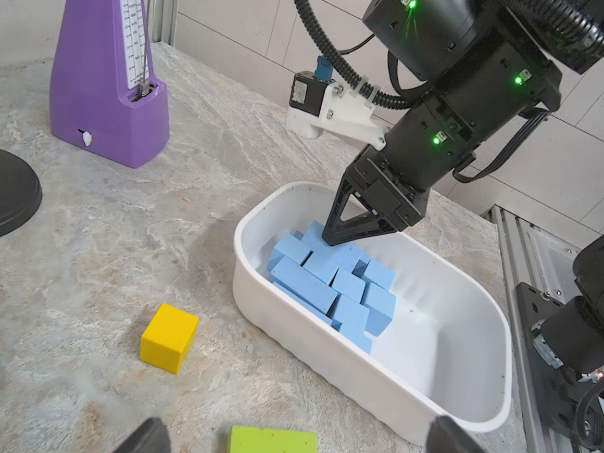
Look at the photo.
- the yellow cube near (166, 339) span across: 32 millimetres
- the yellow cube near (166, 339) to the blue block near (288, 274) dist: 111 millimetres
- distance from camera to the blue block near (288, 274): 307 millimetres
